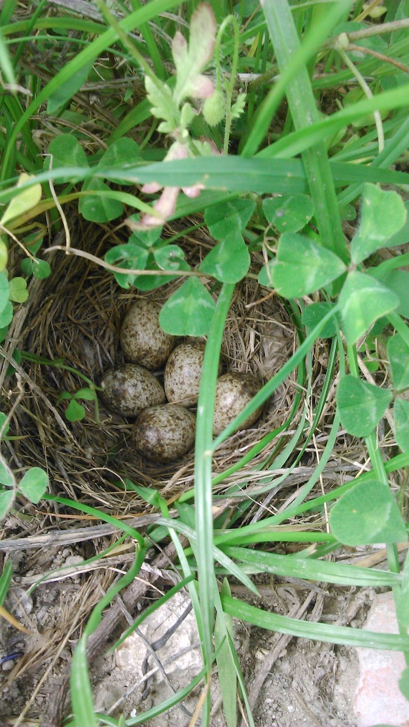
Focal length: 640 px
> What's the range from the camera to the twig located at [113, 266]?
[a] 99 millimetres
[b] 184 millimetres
[b] 184 millimetres
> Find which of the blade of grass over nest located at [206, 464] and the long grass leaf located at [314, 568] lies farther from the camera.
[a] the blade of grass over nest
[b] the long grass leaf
[b] the long grass leaf
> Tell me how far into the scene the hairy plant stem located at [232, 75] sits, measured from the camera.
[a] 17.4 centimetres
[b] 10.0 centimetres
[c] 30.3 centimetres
[a] 17.4 centimetres
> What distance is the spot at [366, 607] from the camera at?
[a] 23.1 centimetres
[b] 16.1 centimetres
[a] 23.1 centimetres
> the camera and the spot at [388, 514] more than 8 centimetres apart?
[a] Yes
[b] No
[a] Yes
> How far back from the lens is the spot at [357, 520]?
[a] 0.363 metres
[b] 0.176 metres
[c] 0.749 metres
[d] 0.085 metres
[b] 0.176 metres
